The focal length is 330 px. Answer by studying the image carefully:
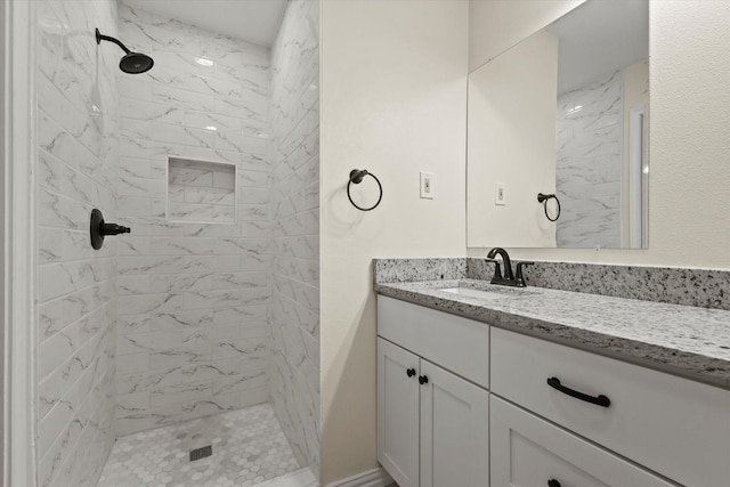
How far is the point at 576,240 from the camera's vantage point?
129 cm

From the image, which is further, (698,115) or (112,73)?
(112,73)

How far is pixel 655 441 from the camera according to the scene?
1.89ft

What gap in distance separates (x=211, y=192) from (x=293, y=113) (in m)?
0.92

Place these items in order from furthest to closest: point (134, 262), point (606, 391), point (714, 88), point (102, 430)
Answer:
point (134, 262)
point (102, 430)
point (714, 88)
point (606, 391)

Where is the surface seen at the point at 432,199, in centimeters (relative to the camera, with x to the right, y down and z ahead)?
(34, -22, 161)

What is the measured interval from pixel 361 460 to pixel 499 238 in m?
1.20

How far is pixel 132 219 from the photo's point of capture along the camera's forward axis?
200 centimetres

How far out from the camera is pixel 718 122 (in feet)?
3.08

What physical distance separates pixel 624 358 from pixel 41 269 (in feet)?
4.56

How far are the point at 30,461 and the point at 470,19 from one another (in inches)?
92.5

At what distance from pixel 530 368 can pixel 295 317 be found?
1.20 meters

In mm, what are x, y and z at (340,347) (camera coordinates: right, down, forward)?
(-105, 444, 1393)

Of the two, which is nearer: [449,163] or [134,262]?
[449,163]

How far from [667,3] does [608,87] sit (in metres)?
0.26

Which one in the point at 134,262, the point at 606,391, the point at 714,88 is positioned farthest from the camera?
the point at 134,262

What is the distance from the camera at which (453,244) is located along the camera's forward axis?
65.6 inches

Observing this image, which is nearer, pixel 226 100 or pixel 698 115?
pixel 698 115

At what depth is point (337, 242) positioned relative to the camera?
1.38 m

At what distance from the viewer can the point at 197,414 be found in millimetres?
2131

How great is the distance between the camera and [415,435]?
3.97 ft

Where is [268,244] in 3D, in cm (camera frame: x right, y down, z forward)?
(-70, 1, 237)

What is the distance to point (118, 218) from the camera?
1.93 metres
